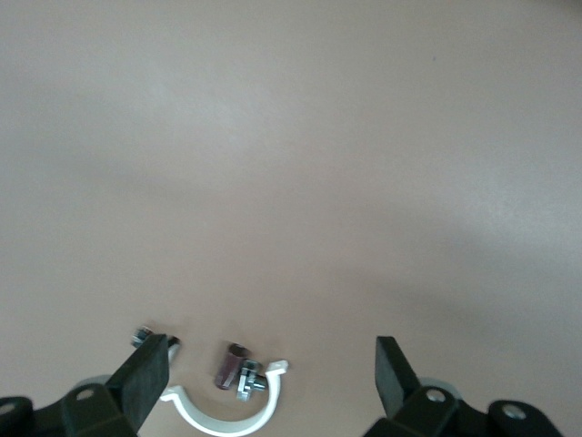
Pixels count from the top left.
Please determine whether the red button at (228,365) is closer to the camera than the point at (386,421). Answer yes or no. no
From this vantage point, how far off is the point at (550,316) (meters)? approximately 0.473 meters
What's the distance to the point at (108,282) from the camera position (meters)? approximately 0.531 meters
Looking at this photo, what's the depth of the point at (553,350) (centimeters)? approximately 48.0 centimeters
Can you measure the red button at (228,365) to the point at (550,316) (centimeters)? approximately 45.0 centimeters
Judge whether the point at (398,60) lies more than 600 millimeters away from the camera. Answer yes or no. no
